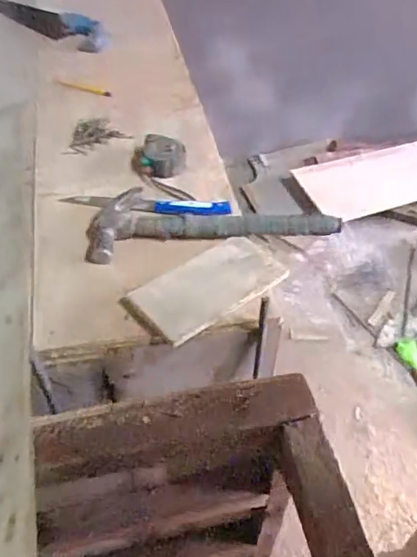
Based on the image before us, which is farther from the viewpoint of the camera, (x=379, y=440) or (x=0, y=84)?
(x=379, y=440)

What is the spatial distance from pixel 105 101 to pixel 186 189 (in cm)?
29.8

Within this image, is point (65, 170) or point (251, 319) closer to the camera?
point (251, 319)

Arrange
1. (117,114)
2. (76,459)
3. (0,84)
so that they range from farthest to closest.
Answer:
(0,84)
(117,114)
(76,459)

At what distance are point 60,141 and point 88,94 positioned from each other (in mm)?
142

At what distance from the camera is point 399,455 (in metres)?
1.298

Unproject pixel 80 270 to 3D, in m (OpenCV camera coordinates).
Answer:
(-0.172, -0.010, 0.688)

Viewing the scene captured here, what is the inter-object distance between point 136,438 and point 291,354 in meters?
1.043

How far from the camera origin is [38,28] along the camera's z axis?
3.989 feet

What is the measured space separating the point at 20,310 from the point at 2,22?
1.009m

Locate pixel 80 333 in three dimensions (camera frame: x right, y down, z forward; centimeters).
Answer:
(-15.4, 6.6, 61.5)

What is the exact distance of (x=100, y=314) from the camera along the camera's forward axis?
0.636m

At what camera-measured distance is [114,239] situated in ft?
2.288

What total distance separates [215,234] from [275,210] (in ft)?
4.561

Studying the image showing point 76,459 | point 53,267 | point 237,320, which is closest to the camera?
point 76,459

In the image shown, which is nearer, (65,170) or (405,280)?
(65,170)

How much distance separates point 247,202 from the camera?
1.987 m

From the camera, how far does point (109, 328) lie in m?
0.621

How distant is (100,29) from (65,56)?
9.5 centimetres

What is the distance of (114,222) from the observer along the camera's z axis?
70.1 centimetres

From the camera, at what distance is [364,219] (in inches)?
71.89

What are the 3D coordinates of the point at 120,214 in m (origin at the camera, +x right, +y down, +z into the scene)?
(-0.122, -0.089, 0.717)

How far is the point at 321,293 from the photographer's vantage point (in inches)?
66.46
